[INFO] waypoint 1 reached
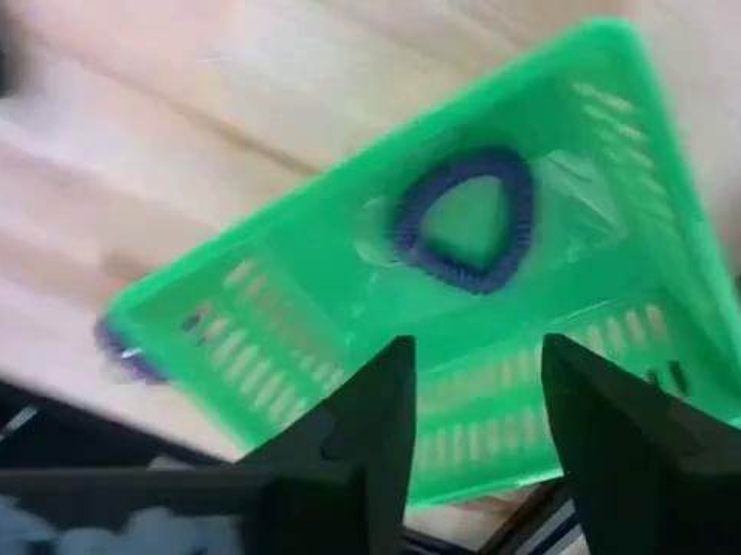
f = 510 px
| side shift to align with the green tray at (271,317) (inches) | left 2.9 |
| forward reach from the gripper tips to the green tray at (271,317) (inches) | 2.9 |
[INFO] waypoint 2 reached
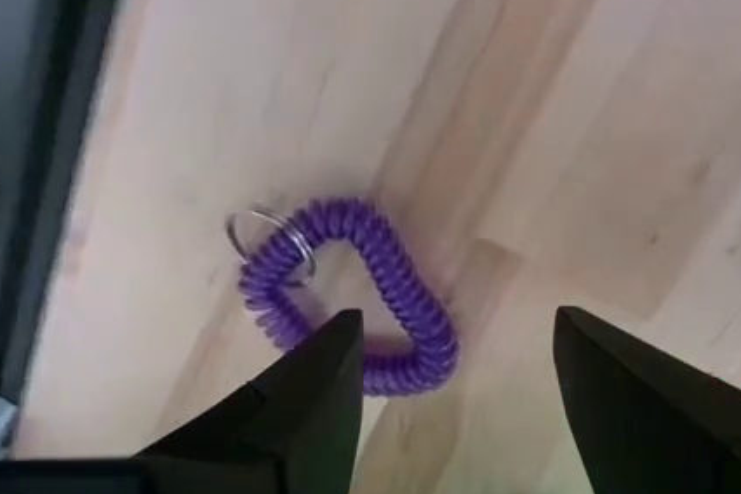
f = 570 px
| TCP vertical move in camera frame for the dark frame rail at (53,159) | up |
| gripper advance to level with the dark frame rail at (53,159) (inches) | 1.7 |
